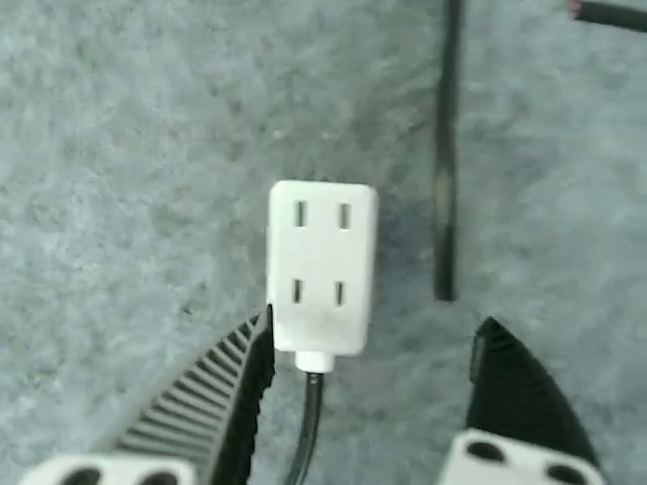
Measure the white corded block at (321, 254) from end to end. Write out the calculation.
Real size ≈ 5.1 cm
Opposite edges: (315, 371), (325, 182)
Size in pixels = √((325 - 315)² + (371 - 182)²) = 189 px
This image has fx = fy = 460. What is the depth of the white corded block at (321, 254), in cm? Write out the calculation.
Depth = focal length · real size / size in pixels = 460 · 5.1 / 189 = 12.4 cm
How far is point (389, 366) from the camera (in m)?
0.14
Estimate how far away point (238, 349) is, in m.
0.10
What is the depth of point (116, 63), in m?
0.13
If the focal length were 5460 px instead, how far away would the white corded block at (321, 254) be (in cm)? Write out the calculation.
Depth = focal length · real size / size in pixels = 5460 · 5.1 / 189 = 147.3 cm
